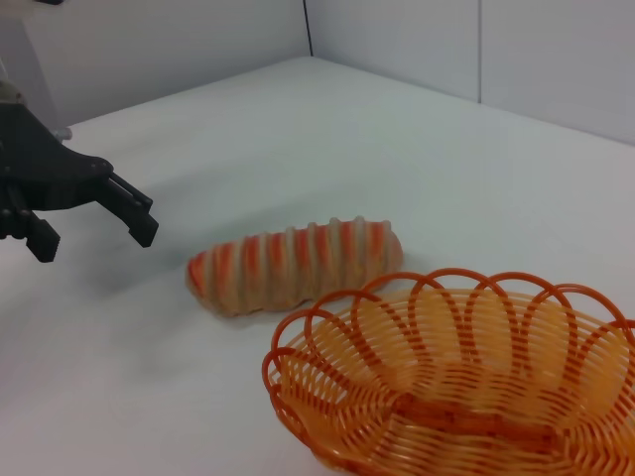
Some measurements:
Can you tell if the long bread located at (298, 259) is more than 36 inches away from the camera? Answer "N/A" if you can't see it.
No.
